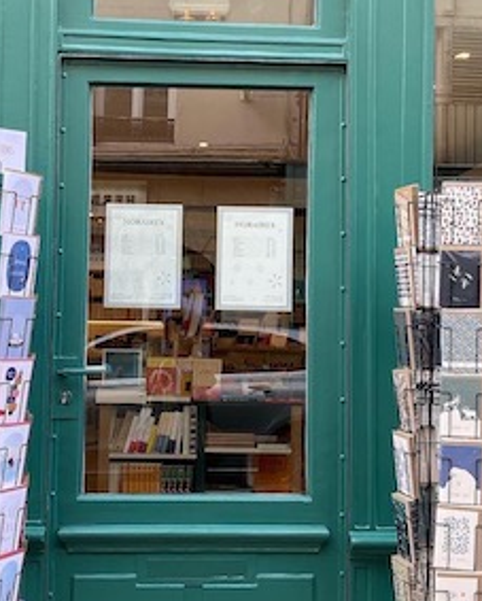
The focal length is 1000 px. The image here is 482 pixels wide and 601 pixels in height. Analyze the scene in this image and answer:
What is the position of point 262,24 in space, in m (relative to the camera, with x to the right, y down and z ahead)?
(0.08, -1.06, 3.82)

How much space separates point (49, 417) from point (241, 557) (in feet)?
2.89

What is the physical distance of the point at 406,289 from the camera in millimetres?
3157

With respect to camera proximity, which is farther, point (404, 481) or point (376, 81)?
point (376, 81)

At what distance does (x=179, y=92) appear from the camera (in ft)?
12.6

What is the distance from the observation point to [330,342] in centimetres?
380

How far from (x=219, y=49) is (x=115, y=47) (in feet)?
1.29

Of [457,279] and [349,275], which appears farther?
[349,275]

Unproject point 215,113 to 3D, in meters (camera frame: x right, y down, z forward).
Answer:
(-0.10, -0.73, 3.85)

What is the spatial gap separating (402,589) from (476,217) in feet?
4.00

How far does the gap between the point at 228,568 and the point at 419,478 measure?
37.6 inches

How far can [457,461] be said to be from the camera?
305 cm

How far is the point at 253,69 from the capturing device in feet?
12.5

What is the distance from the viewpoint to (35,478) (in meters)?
3.63

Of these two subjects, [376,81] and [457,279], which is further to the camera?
[376,81]

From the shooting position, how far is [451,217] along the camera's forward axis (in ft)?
9.94

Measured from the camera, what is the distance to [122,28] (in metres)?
3.76

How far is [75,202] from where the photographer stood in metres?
3.73

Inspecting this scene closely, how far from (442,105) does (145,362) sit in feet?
5.01

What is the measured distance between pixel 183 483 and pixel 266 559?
42cm

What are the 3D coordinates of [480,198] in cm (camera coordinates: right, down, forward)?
(72, -31, 302)
